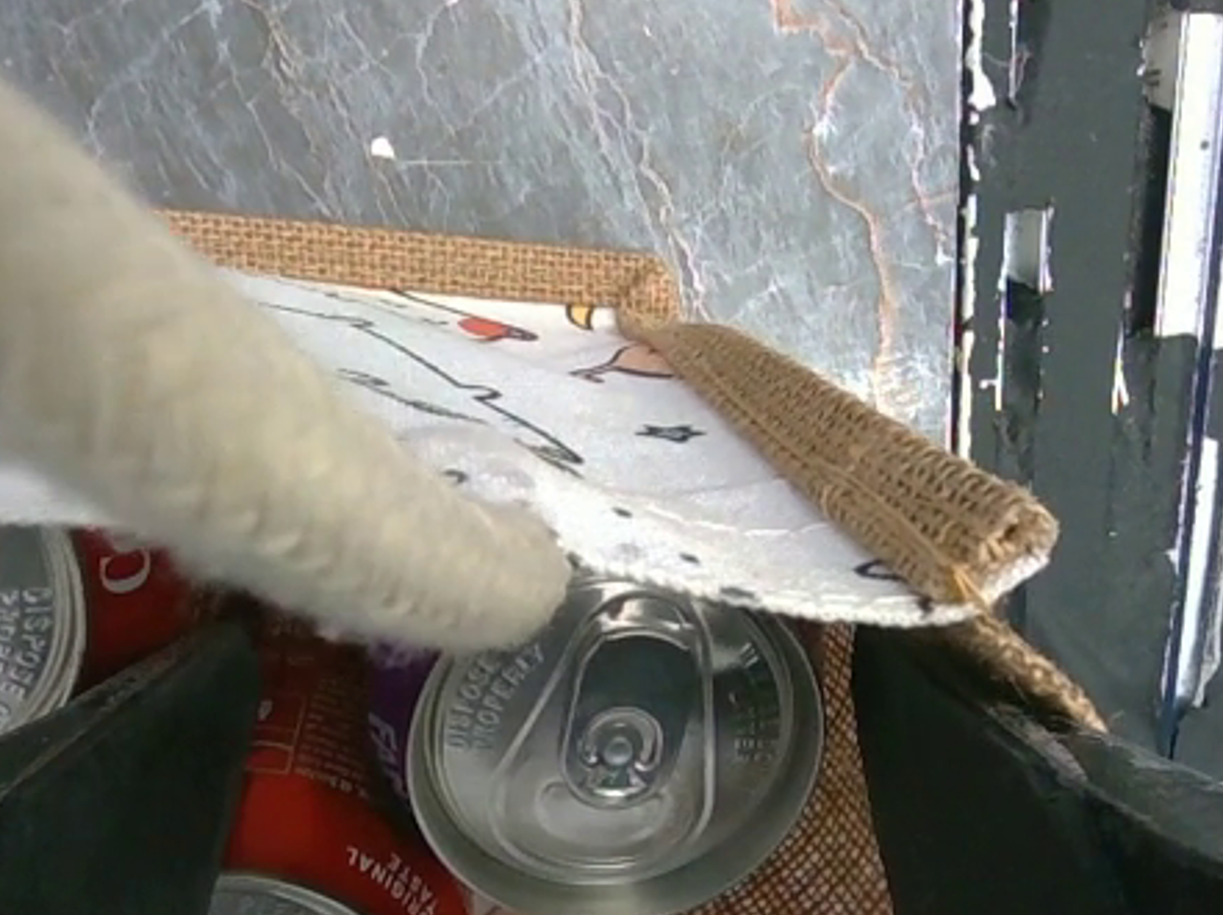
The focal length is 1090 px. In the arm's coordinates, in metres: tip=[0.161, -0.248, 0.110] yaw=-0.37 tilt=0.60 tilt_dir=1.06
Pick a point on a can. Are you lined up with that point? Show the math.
Can: at (605, 772)
Where the gripper would land, going straight down: (546, 639)
Offset right in the picture: about 0.006 m
Offset up in the picture: about -0.010 m
Picture right, in the arm's axes = (cos(yaw), sin(yaw)) = (cos(-0.37), sin(-0.37)) = (0.932, -0.362)
Picture up, in the arm's axes = (-sin(yaw), cos(yaw)) = (0.362, 0.932)
Move = offset right * picture right + offset up * picture up = 0.006 * (0.932, -0.362) + (-0.010) * (0.362, 0.932) = (0.002, -0.011) m
Target = tip + move = (0.161, -0.248) + (0.002, -0.011) = (0.163, -0.259) m
Length of the move = sqrt(0.002^2 + (-0.011)^2) = 0.011 m
Lined up (within 0.02 m)? 0.011 < 0.02, so yes
